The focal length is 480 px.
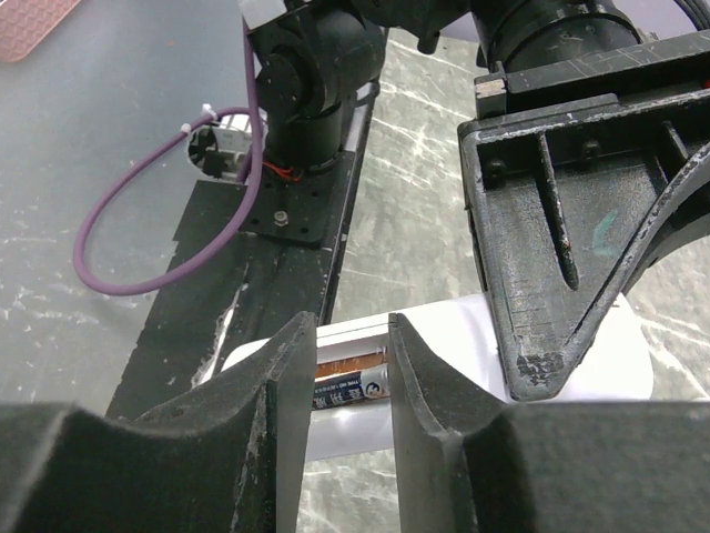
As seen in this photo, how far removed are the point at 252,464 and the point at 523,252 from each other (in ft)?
0.348

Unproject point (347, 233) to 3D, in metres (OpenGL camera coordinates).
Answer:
(-0.006, 0.027, -0.402)

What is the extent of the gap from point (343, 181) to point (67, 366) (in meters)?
0.253

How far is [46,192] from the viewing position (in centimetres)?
39.4

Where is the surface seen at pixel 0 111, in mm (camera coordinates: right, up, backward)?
(-322, 141, -441)

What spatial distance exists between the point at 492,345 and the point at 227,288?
0.821 feet

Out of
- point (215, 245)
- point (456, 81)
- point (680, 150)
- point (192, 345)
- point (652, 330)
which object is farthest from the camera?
point (456, 81)

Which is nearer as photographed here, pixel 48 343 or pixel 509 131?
pixel 509 131

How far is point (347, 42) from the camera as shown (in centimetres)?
32.1

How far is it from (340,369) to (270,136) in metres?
0.276

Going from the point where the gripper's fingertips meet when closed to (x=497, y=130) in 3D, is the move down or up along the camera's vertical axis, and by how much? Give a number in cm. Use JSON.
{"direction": "up", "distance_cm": 6.1}

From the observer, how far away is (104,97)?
0.462 m

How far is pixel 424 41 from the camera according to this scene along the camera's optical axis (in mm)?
241

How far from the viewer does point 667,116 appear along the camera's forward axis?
142mm

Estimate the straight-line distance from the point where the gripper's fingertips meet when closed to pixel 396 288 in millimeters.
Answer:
230

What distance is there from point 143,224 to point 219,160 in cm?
8.7

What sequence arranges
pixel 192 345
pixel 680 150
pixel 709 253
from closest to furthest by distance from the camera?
pixel 680 150, pixel 192 345, pixel 709 253

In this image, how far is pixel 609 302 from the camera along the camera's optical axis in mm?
133

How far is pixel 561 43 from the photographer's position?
174 mm

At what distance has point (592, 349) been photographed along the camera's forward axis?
13.7 centimetres

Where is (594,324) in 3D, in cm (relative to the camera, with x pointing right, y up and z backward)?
(6.6, -1.6, -13.1)

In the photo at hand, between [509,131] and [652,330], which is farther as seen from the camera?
[652,330]

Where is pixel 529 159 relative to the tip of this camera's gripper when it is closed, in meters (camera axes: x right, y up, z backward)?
(0.058, 0.053, -0.005)

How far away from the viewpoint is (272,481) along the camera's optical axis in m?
0.083

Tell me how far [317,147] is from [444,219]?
0.125m

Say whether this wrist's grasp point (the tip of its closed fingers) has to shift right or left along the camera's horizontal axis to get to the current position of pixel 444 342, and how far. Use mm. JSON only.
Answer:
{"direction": "right", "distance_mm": 31}

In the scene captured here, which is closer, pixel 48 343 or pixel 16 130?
pixel 48 343
